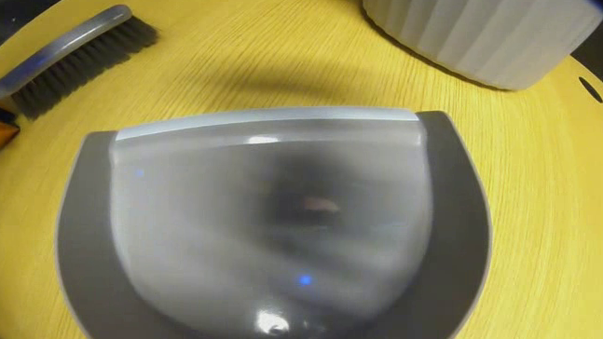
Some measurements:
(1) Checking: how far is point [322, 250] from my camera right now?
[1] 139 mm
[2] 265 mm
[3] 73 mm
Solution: 1
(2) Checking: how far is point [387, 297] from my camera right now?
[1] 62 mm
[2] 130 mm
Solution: 2
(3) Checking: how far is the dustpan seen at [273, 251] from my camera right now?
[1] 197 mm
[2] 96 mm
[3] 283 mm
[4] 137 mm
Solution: 4
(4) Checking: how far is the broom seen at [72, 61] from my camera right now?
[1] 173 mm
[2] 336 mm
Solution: 1
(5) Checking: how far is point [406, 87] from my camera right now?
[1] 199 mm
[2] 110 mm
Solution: 1
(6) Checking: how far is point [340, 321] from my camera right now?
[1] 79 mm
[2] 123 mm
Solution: 2
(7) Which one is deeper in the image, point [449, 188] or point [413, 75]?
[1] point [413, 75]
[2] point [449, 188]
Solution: 1
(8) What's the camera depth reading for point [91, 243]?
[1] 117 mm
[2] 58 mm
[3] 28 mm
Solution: 1
